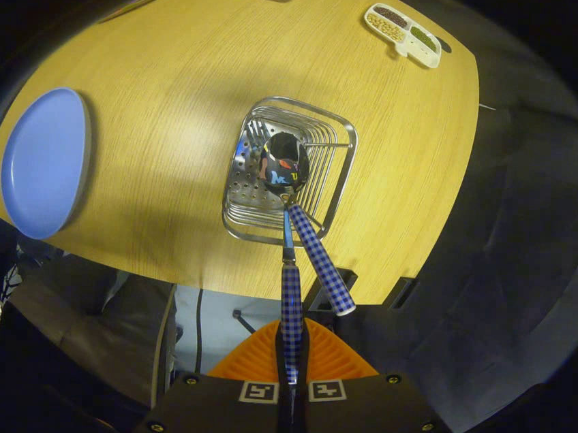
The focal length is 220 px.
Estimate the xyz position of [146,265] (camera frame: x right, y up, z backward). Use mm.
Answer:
(-183, -68, -238)

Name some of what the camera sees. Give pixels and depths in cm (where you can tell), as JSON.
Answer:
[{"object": "plate", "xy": [46, 163]}, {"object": "round wooden worktop", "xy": [173, 110], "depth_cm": 18.8}, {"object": "fork", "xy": [322, 261], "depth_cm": 13.7}, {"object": "wire cutlery holder", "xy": [345, 159]}, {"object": "spoon", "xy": [285, 165]}]

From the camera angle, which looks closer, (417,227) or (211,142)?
(211,142)

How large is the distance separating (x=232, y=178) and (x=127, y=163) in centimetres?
12.4

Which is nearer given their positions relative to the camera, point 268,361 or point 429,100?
point 268,361

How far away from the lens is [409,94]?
0.24 meters

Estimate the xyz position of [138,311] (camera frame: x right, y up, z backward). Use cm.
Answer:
(-36.3, -24.7, -39.4)

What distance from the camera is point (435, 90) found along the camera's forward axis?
24.8 cm

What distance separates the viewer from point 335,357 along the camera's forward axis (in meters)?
0.08

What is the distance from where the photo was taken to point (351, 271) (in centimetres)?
32.2

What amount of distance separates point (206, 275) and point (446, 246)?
43.0cm

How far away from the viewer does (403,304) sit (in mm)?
373

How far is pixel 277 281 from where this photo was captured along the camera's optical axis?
299mm

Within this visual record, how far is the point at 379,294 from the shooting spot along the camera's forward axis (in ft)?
1.22

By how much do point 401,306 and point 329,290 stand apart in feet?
1.17

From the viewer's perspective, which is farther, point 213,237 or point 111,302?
point 111,302

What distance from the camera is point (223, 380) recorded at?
0.188ft

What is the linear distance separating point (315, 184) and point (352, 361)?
0.717ft
